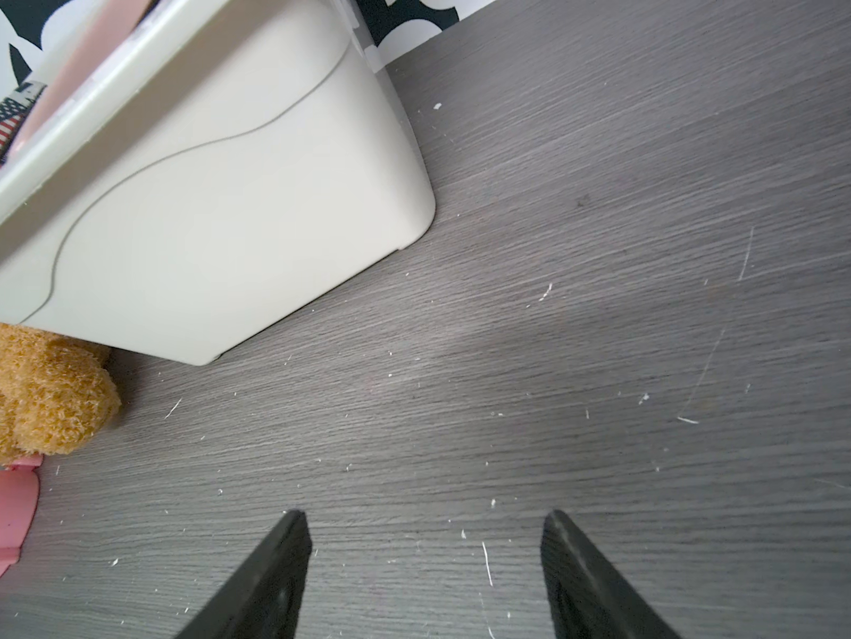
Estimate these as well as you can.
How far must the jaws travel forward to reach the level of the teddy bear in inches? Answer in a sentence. The approach depth from the fingertips to the teddy bear is about 8.2 inches.
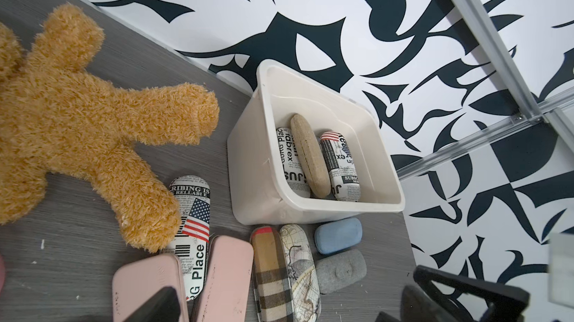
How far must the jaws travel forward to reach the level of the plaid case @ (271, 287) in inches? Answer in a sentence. The approach depth from the fingertips to the plaid case @ (271, 287) is about 7.1 inches.
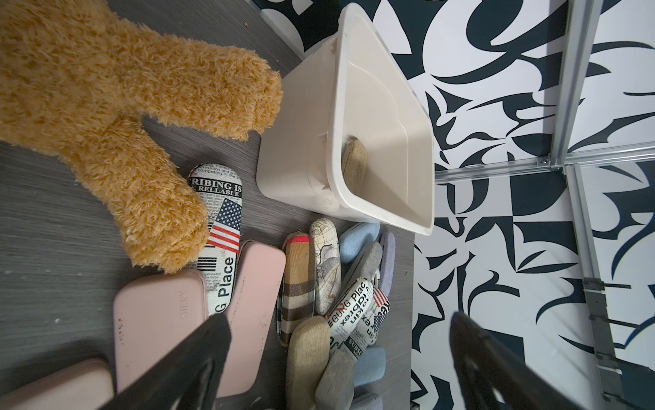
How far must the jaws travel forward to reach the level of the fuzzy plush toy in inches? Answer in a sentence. The approach depth from the fingertips to the fuzzy plush toy is about 4.4 inches.
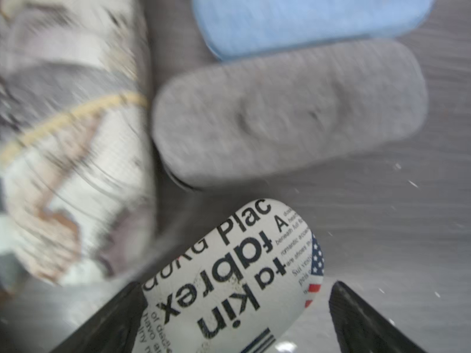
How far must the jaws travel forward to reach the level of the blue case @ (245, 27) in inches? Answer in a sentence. The approach depth from the fingertips to the blue case is about 2.3 inches.
